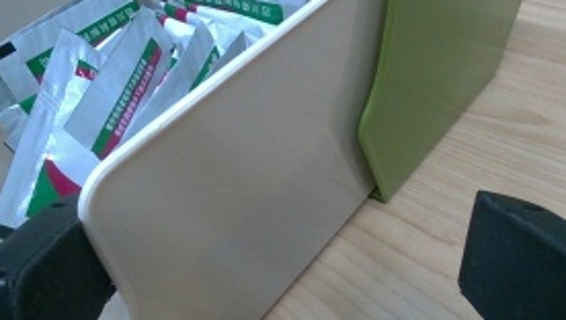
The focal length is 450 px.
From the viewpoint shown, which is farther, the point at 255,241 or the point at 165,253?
the point at 255,241

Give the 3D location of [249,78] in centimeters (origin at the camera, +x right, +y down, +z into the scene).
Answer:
(-0.7, -1.5, 8.7)

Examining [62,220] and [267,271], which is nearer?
[62,220]

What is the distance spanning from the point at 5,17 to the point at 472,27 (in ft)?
0.602

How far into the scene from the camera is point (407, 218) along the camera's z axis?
0.202 meters

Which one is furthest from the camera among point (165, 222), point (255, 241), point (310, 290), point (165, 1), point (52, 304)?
point (165, 1)

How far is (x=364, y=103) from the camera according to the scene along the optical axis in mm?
152

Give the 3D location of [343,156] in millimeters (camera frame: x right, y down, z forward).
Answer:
(21, -1, 160)

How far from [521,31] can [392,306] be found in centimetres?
21.2

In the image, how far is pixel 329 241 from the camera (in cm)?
19.5

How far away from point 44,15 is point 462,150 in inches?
7.85

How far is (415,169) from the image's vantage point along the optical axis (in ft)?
0.713

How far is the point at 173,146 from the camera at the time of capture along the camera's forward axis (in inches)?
3.09

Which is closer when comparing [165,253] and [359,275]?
[165,253]

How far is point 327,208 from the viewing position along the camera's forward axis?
0.170 m

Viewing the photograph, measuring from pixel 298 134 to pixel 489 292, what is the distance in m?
0.055

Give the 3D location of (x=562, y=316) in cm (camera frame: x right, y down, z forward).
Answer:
(4.5, 2.5, 7.4)

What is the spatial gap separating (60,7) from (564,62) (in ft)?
0.876

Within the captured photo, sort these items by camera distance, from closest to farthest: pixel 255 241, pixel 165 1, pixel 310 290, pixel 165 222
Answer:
pixel 165 222 < pixel 255 241 < pixel 310 290 < pixel 165 1

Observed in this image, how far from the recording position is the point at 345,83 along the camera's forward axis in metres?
0.136

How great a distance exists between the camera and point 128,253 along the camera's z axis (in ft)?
0.269

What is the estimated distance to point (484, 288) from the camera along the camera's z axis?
92 mm

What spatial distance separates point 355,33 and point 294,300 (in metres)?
0.105
